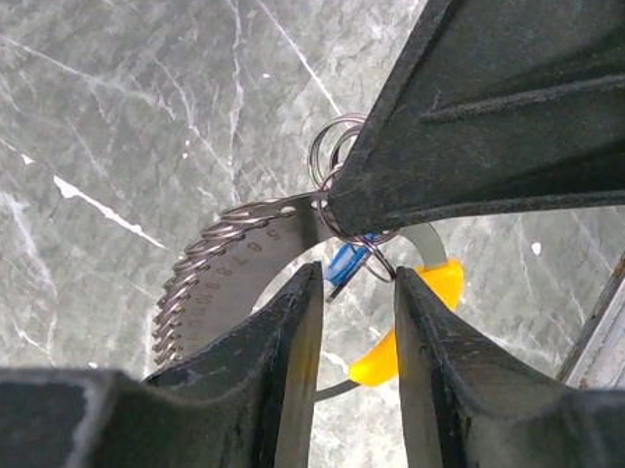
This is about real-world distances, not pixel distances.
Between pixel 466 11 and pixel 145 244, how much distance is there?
37.8 cm

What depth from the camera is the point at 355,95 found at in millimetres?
458

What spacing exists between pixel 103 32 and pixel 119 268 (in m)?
0.190

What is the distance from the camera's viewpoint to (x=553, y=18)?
96 mm

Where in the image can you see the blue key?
[342,265]

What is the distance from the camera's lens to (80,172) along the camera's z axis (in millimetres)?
440

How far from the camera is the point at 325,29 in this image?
46.0 cm

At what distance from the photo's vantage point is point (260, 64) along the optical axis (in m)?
0.454

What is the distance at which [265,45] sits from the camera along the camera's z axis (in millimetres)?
456

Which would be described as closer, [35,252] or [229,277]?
[229,277]

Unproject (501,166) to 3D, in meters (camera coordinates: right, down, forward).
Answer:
(0.041, -0.015, 0.115)

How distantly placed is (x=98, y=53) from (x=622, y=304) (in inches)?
19.48

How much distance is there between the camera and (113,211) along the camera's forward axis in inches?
17.32

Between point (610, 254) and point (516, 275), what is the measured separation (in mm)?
92

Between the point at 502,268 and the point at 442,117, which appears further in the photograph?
the point at 502,268

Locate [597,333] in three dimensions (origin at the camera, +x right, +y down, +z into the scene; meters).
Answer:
(0.251, 0.088, 0.463)

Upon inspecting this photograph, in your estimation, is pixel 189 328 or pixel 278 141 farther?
pixel 278 141

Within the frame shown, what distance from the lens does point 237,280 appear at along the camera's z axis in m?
0.163
